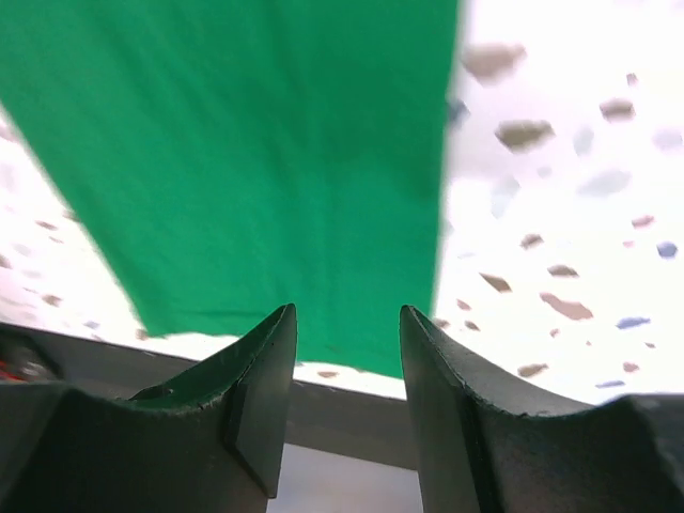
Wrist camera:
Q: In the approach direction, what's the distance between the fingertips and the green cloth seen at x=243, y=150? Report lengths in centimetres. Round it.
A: 8 cm
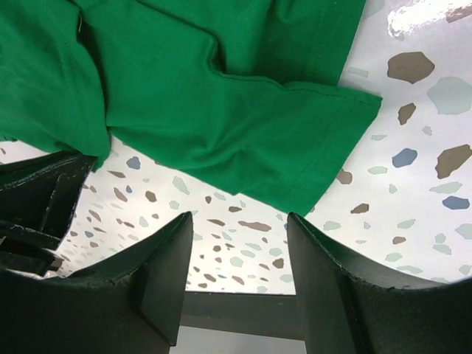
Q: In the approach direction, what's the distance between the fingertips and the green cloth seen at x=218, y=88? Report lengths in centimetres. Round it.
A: 6 cm
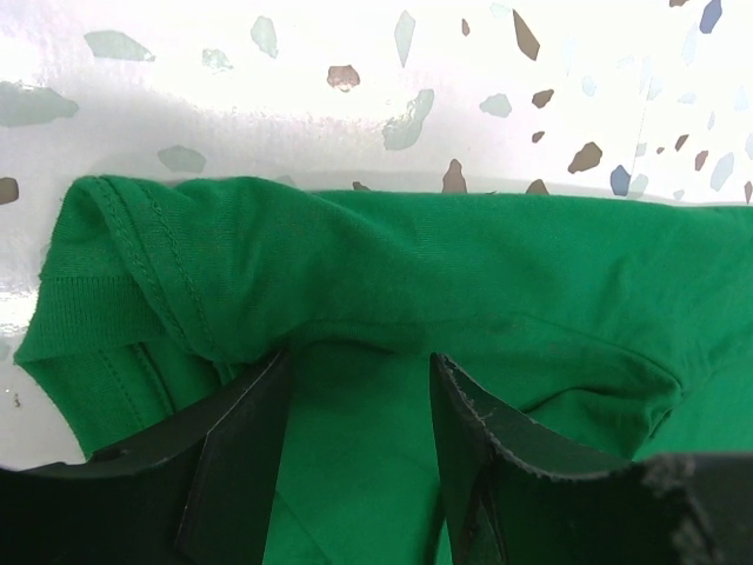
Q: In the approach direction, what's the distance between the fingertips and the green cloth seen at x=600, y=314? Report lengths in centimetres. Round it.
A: 4 cm
